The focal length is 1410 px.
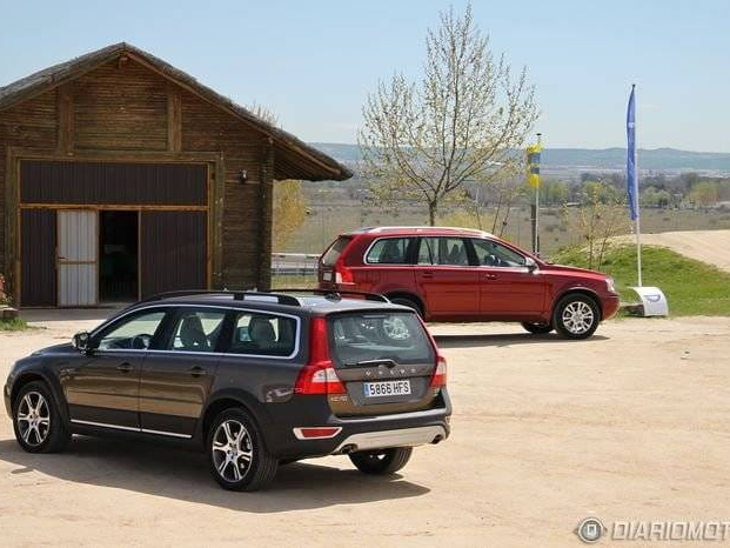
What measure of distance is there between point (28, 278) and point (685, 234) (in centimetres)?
2520

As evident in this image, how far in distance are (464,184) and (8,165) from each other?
19.7 metres

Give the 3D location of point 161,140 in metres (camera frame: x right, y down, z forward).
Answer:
(-4.06, -2.66, 28.01)

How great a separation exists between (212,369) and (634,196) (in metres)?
20.7

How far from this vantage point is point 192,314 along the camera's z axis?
38.5 ft

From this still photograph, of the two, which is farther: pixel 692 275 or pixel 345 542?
pixel 692 275

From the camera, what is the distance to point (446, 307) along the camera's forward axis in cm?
2249

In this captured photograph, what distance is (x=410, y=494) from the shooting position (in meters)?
11.1

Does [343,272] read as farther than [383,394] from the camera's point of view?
Yes

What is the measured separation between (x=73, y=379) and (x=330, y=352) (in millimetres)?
2828

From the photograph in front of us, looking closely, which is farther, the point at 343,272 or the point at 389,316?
the point at 343,272

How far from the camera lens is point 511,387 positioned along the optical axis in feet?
57.8

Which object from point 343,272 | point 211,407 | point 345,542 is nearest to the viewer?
point 345,542

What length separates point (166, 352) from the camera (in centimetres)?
1172

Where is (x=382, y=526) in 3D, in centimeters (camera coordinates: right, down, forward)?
(12, 177, 989)

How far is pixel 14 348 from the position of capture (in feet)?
69.6

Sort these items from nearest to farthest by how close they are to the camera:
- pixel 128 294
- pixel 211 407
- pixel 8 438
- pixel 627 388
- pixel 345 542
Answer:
pixel 345 542 → pixel 211 407 → pixel 8 438 → pixel 627 388 → pixel 128 294

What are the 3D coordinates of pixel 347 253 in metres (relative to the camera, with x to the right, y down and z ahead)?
(-0.28, -0.32, 22.14)

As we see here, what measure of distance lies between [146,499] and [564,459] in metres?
4.09

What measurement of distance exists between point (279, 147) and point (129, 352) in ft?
57.4

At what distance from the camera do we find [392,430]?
10.9 metres

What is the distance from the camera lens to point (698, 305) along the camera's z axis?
103 ft

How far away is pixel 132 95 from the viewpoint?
2773cm
